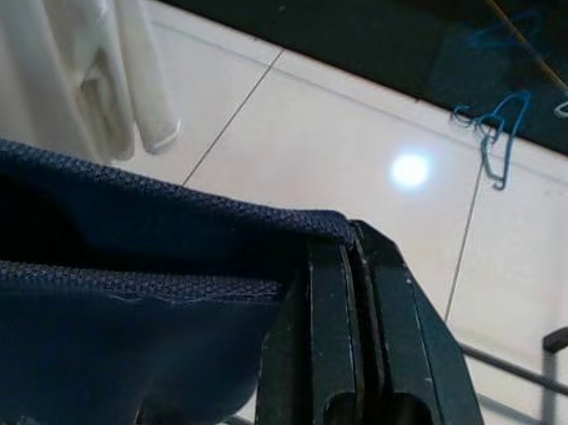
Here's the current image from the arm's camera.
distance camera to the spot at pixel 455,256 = 914 millimetres
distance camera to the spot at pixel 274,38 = 1145 millimetres
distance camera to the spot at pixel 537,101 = 1122 millimetres
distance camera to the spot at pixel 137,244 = 99 millimetres
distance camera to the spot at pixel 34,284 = 84 millimetres
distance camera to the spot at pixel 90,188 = 86 millimetres
